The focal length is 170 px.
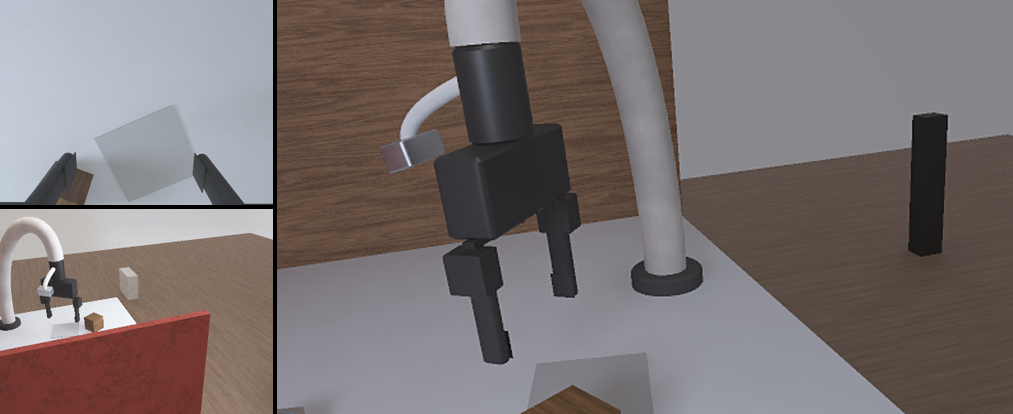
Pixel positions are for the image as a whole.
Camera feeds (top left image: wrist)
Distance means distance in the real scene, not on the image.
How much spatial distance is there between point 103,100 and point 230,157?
0.193 m

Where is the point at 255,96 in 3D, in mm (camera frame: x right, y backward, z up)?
(154, -223, 7)

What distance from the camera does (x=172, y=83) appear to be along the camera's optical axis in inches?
8.47

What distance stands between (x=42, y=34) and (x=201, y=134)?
23.1cm

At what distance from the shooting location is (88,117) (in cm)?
22.1

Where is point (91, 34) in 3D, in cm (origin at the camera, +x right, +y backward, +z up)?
(-5.2, -19.9, 7.8)

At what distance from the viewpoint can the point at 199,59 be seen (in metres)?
0.210

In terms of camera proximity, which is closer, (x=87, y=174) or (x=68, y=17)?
(x=68, y=17)

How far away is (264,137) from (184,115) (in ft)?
0.385

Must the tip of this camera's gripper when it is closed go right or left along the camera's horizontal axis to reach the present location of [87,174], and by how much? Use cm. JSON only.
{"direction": "left", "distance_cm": 6.5}

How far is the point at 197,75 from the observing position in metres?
0.214

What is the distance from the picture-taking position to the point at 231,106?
22.5cm

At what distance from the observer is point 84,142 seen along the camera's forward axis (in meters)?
0.228

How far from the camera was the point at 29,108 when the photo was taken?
21.5cm

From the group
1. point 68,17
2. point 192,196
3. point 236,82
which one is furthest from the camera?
point 192,196

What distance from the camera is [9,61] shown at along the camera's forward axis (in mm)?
202

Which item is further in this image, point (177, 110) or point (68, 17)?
point (177, 110)

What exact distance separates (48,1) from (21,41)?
0.179ft

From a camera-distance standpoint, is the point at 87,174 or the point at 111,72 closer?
the point at 111,72

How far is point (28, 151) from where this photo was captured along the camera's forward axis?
228 mm

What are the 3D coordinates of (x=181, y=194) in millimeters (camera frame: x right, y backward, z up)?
(66, -252, -134)

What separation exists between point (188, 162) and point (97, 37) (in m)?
0.200

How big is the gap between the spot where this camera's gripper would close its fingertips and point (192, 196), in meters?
0.152

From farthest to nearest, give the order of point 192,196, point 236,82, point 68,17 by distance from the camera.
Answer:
1. point 192,196
2. point 236,82
3. point 68,17

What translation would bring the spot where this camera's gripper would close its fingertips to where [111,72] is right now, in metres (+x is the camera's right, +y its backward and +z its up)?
(-0.029, -0.051, 0.092)

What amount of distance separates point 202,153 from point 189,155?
0.020 metres

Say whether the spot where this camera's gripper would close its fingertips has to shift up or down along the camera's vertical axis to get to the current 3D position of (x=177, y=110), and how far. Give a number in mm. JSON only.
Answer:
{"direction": "up", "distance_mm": 45}
